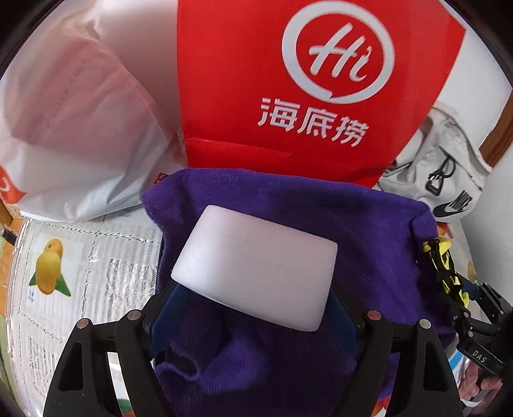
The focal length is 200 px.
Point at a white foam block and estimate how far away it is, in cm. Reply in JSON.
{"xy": [256, 273], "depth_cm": 8.9}
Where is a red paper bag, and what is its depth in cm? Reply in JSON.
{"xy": [308, 96], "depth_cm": 12.0}
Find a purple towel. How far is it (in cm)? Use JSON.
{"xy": [289, 362], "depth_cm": 12.4}
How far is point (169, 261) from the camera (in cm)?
11.8
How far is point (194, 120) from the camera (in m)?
0.14
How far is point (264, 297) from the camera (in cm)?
8.5
